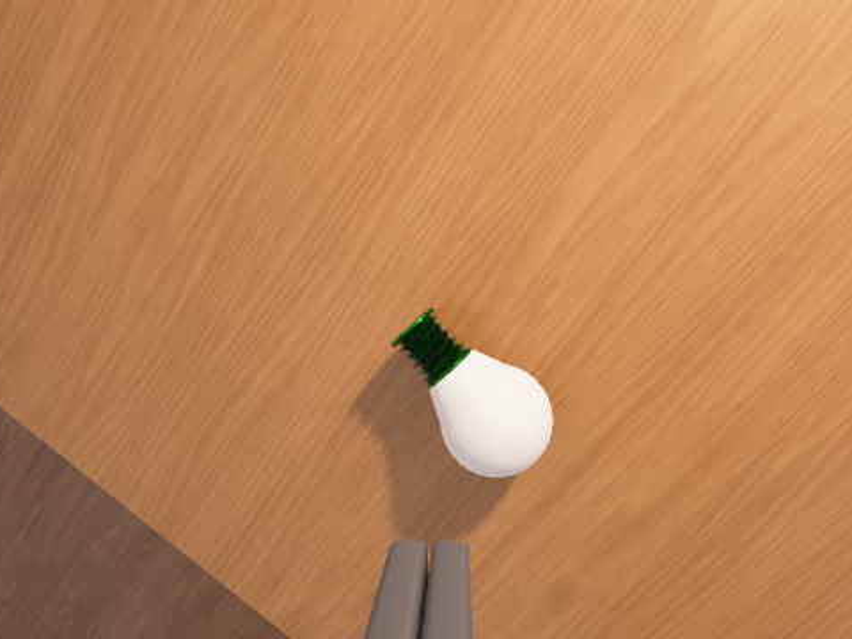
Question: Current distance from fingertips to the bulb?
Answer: 152 mm.

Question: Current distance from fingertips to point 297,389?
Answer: 231 mm.

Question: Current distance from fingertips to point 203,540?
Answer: 298 mm.

